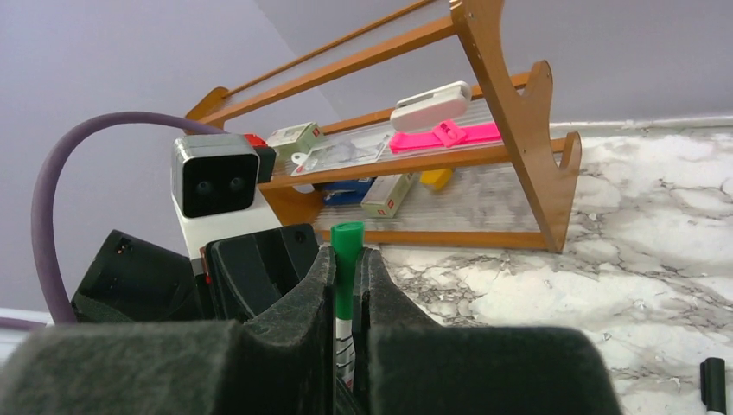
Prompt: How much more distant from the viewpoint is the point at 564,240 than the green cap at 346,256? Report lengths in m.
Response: 0.299 m

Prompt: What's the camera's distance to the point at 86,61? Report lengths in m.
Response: 0.608 m

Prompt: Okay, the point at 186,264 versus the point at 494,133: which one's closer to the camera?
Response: the point at 186,264

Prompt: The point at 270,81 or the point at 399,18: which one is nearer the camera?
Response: the point at 399,18

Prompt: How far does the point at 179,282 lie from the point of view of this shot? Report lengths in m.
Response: 0.255 m

